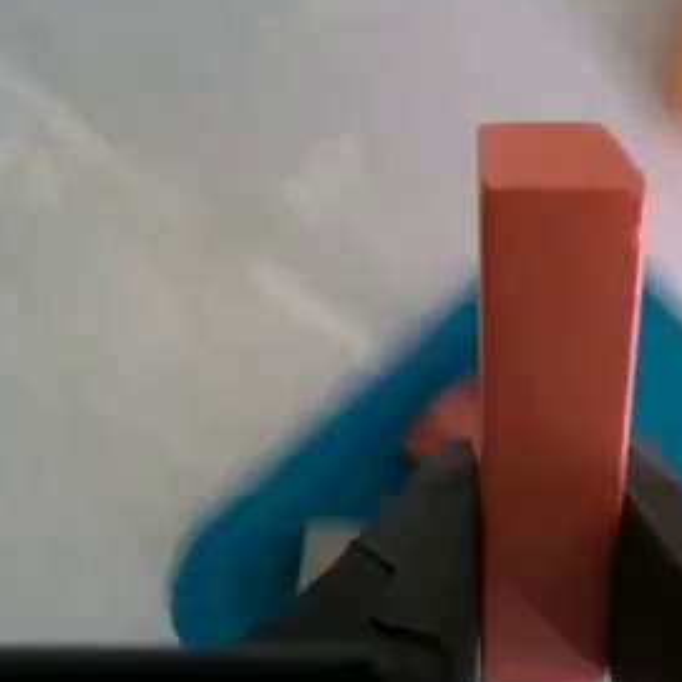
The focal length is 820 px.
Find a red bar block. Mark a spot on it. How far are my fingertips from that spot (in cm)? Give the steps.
Where the fingertips would meet: at (537, 482), depth ≈ 10.9 cm
Red bar block: at (564, 182), depth ≈ 7.4 cm
Ahead = object depth - fingertip depth = 7.4 - 10.9 = -3.5 cm
Right of the fingertips ≈ -0.1 cm
Down from the fingertips ≈ -3.3 cm
Total distance = √(ahead² + right² + down²) = √((-3.5)² + (-0.1)² + (-3.3)²) = 4.8 cm
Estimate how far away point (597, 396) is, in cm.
7.8
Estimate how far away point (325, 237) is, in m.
0.256
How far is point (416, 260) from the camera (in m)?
0.258
